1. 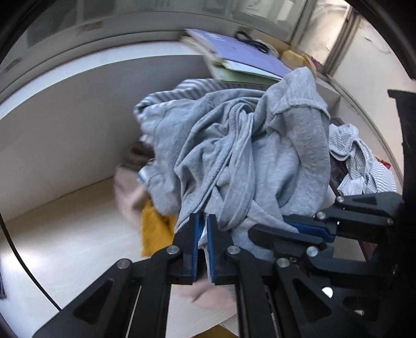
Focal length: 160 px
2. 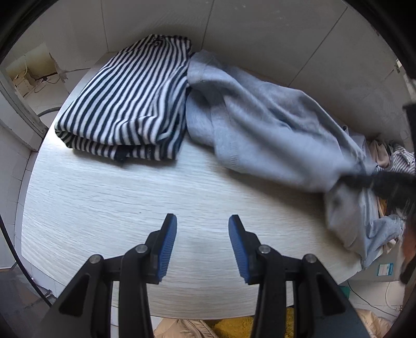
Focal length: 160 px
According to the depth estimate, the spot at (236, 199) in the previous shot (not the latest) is 10.4 cm from the camera.
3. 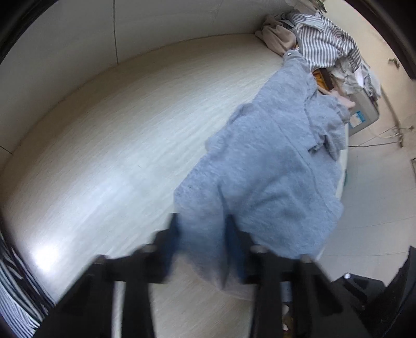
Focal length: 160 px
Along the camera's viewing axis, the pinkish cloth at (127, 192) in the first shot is 25.2 cm out.
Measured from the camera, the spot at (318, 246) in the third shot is 14.1 cm away.
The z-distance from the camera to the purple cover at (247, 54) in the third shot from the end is 22.0 cm.
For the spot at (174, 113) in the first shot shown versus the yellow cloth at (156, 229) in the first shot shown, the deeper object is the yellow cloth at (156, 229) in the first shot shown.
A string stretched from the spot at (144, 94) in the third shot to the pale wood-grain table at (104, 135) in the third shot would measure 6.9 cm.
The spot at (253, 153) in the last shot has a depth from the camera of 15.6 cm.
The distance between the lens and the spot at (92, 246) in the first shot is 23.8 cm.
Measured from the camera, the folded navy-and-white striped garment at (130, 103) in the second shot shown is 15.6 cm away.
